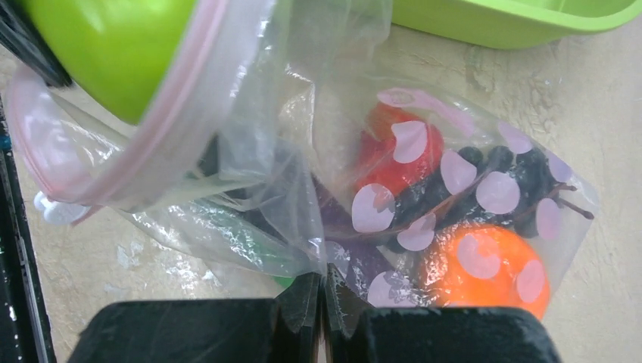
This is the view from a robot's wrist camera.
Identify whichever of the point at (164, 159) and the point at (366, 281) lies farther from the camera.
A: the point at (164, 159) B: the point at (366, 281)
B
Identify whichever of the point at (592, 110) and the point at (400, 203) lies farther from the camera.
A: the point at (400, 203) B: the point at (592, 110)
B
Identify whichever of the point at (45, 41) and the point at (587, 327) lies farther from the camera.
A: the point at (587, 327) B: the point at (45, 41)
A
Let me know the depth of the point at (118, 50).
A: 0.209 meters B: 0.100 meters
B
